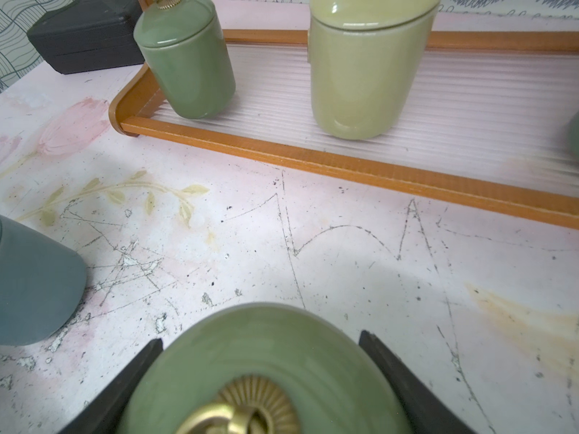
Seen from the wrist camera, the sage green canister seen at (177, 33) is offset from the fingertips by seven centimetres left.
The TCP must translate sideways to align with the olive lid seen at (341, 14), by five centimetres right.
Centering the tool tip on the blue-grey canister seen at (1, 281) calls for a sideways translation of sixteen centimetres left.
Along the tool axis, the sage green canister seen at (177, 33) sits beyond the tool tip by seventeen centimetres.
